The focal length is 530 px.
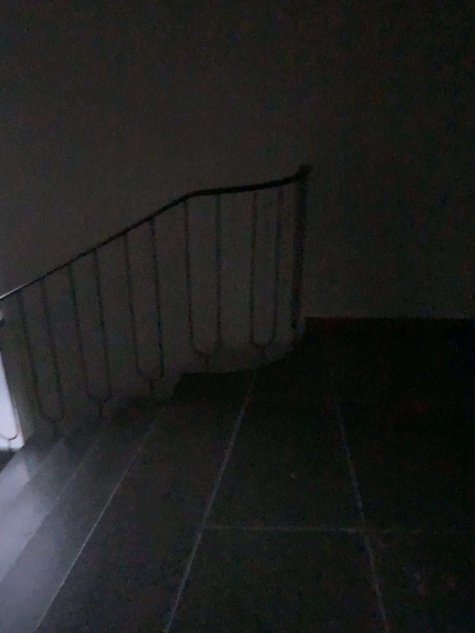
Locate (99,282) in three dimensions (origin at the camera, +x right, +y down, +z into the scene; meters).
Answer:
(-0.77, -0.16, 2.98)

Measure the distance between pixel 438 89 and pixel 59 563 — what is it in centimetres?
254

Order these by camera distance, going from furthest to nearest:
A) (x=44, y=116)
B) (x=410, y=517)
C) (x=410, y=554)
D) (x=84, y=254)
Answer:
1. (x=84, y=254)
2. (x=44, y=116)
3. (x=410, y=517)
4. (x=410, y=554)

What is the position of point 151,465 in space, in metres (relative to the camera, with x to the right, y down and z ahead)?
(-0.33, 0.60, 2.04)

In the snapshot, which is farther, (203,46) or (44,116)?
(44,116)

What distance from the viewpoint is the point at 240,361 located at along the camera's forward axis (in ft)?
10.0

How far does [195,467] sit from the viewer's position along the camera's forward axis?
203 centimetres

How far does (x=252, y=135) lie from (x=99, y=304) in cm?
126

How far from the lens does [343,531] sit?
1743 mm

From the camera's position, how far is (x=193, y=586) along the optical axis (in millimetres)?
1575

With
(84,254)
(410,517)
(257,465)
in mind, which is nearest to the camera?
(410,517)

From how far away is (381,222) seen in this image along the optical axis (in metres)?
2.76

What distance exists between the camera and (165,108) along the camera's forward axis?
8.45ft

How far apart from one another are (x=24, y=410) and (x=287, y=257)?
1923 millimetres

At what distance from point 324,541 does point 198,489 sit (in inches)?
19.0

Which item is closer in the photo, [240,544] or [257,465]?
[240,544]

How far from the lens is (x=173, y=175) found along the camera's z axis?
2.71 meters

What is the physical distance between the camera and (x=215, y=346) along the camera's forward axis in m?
3.04

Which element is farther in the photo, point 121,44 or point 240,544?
point 121,44

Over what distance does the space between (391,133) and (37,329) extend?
2232mm

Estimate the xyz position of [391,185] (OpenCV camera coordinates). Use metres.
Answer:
(0.78, -0.63, 2.68)

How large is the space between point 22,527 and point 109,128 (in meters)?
1.86

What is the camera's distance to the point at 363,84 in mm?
2479
